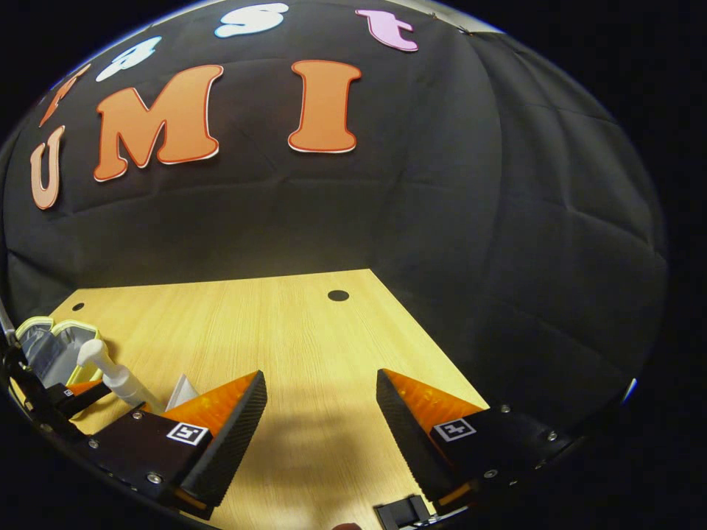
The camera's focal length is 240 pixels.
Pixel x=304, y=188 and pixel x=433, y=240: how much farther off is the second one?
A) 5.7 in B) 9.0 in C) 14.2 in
A)
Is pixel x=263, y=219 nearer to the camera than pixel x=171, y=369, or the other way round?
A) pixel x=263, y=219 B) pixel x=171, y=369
B)
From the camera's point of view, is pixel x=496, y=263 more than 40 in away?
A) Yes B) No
B)
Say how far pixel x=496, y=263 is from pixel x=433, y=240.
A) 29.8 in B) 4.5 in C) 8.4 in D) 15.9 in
C)
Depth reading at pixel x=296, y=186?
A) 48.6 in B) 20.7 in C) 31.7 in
B)
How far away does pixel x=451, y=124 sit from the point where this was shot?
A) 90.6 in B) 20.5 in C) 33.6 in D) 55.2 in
B)
